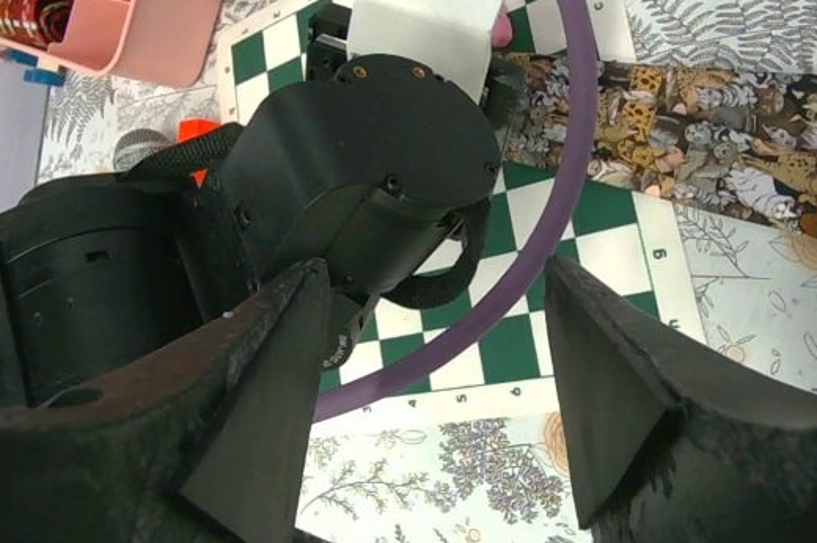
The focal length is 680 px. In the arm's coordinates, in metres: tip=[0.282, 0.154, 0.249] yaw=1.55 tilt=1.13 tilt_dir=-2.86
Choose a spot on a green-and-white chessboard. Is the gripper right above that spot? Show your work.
Green-and-white chessboard: at (494, 382)
Going straight down, the gripper lands at: (694, 288)
Gap right in the image ~ -0.118 m
Gap up in the image ~ -0.052 m
Image right, in the arm's axes = (cos(yaw), sin(yaw)) = (cos(1.55), sin(1.55)) = (0.021, 1.000)
Image up, in the arm's axes = (-sin(yaw), cos(yaw)) = (-1.000, 0.021)
Move = gap right * image right + gap up * image up = -0.118 * (0.021, 1.000) + (-0.052) * (-1.000, 0.021) = (0.050, -0.119) m
Target = tip + move = (0.282, 0.154) + (0.050, -0.119) = (0.332, 0.035) m
Length of the move = sqrt(0.050**2 + (-0.119)**2) = 0.129 m
Lined up (within 0.02 m)? 0.129 >= 0.02, so no
